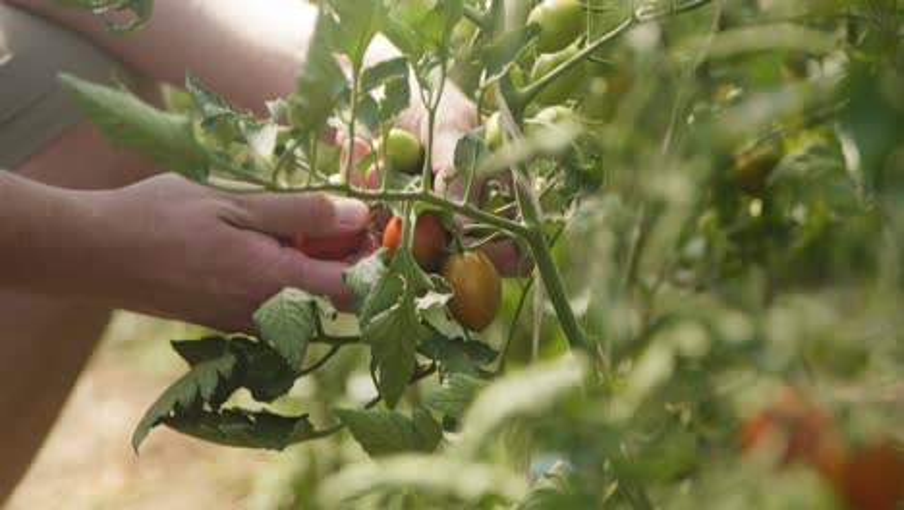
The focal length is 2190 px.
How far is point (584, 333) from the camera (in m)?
1.202
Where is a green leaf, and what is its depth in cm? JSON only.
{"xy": [246, 427], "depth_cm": 129.2}
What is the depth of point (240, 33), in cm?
176.1
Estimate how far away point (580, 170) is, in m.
1.275
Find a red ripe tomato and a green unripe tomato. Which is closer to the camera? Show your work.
Red ripe tomato: pixel (796, 433), depth ≈ 96.8 cm
Green unripe tomato: pixel (561, 82), depth ≈ 137.4 cm
Comparison: 96.8 < 137.4
Closer to the camera: red ripe tomato
